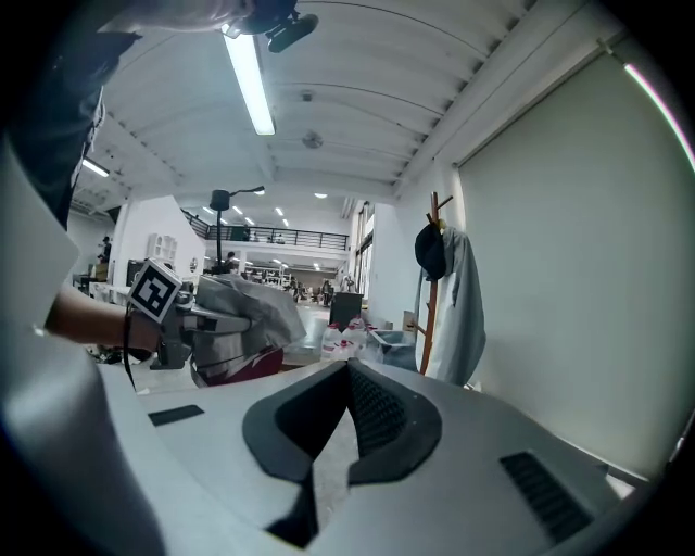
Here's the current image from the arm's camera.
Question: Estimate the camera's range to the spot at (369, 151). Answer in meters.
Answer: 1.76

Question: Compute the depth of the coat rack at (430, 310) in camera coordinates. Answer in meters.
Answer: 0.68

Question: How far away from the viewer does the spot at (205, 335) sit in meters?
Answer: 0.20

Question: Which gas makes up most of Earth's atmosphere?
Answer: Nitrogen

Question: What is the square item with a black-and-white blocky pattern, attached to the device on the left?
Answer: It is a printed visual marker, like the ones used for camera tracking.

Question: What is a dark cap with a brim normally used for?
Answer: Covering the head and shading the eyes

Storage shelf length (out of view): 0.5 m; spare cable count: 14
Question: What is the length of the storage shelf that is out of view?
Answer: The storage shelf is 0.5 m long.

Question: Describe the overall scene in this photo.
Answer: The photo shows a large, bright indoor workspace with white walls, a high ceiling with long lights, and a railed upper level in the background. A gripper's dark-padded jaws fill the foreground, and a person's arm is near another device on the left. Clothing hangs from a wooden stand on the right, next to a large pale panel.

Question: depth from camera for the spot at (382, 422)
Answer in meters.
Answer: 0.07

